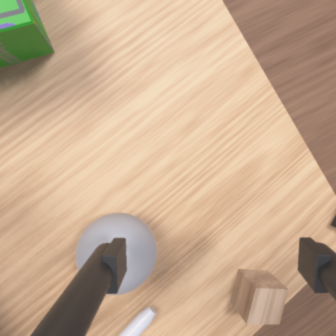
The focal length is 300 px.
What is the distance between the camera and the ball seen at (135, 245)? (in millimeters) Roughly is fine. Approximately 148 millimeters
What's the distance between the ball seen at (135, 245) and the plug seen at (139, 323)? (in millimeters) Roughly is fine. Approximately 72 millimeters
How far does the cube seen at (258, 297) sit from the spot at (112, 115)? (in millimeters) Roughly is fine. Approximately 144 millimeters
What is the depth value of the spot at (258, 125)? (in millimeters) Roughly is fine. Approximately 194 millimeters
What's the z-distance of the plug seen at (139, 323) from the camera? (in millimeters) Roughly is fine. Approximately 189 millimeters
